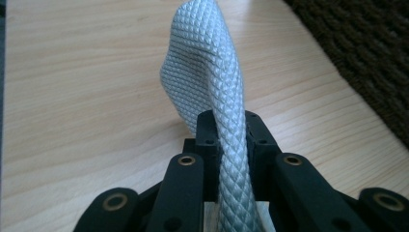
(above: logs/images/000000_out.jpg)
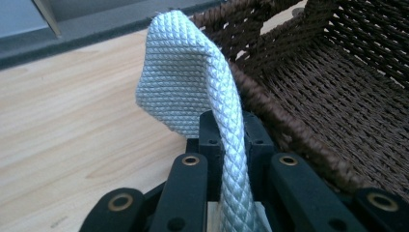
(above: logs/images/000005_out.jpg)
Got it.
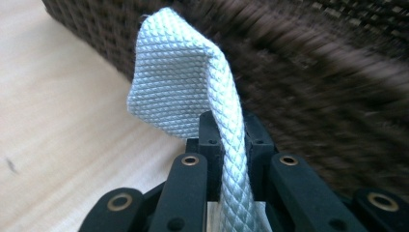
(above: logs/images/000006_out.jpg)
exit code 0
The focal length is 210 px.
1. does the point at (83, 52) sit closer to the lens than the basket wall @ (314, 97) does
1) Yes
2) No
2) No
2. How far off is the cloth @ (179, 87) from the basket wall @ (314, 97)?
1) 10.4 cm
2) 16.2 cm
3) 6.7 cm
3) 6.7 cm
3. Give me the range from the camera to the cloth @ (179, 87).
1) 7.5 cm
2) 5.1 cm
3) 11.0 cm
3) 11.0 cm
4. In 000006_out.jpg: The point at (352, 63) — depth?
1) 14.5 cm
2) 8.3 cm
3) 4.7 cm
2) 8.3 cm
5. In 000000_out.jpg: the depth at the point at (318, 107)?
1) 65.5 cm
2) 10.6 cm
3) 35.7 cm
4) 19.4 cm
4) 19.4 cm
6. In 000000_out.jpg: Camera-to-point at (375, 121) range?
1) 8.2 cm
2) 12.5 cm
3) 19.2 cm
3) 19.2 cm
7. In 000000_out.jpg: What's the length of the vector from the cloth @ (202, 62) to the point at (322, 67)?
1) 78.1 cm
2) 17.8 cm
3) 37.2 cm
2) 17.8 cm
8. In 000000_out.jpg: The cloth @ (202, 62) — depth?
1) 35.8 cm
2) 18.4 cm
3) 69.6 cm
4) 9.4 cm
4) 9.4 cm
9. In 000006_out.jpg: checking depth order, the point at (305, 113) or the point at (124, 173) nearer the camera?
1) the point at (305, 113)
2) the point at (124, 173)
1) the point at (305, 113)
